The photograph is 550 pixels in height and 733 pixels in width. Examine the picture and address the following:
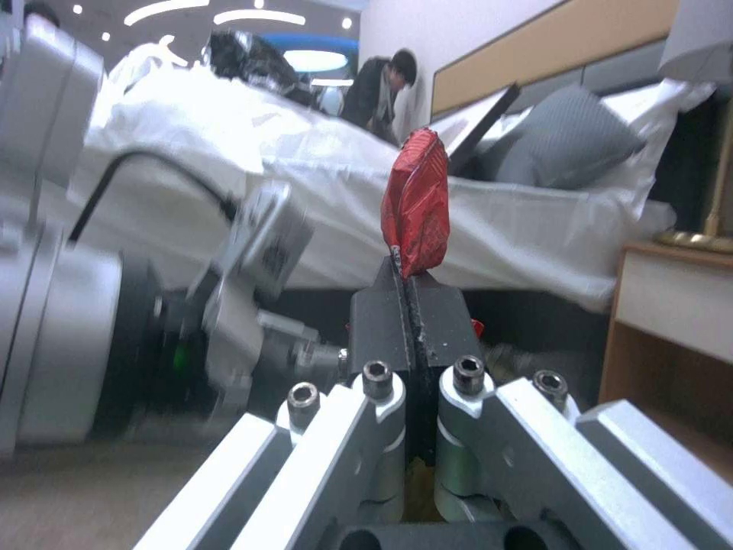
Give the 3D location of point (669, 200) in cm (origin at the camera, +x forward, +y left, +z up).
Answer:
(103.8, -85.3, 16.1)

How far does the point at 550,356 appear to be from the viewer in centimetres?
98.3

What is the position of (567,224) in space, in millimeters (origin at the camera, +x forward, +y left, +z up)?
(878, -476, 91)

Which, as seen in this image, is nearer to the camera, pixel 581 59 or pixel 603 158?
pixel 603 158

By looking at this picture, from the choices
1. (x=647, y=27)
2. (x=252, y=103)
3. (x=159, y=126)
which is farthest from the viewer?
(x=647, y=27)

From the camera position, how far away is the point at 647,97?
1052mm

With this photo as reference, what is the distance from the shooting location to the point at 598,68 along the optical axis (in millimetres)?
1371

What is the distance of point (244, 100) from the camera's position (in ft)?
2.518

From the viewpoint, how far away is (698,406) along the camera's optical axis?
1.032 meters

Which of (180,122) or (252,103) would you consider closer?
(180,122)

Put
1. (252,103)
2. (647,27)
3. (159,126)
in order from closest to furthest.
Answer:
1. (159,126)
2. (252,103)
3. (647,27)

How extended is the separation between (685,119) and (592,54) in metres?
0.507

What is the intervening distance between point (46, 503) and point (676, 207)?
1516 mm

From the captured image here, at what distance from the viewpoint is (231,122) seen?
25.49 inches

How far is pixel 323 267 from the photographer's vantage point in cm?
71.1

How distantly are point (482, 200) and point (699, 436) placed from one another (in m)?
0.753

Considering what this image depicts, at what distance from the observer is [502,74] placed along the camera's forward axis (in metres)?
1.864

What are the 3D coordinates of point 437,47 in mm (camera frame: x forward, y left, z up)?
(2459, -462, 1140)

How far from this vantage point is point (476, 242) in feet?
2.637

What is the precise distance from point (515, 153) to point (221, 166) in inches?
29.97

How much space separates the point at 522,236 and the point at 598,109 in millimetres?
383

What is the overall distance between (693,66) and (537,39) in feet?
2.782

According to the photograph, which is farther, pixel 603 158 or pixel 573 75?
pixel 573 75
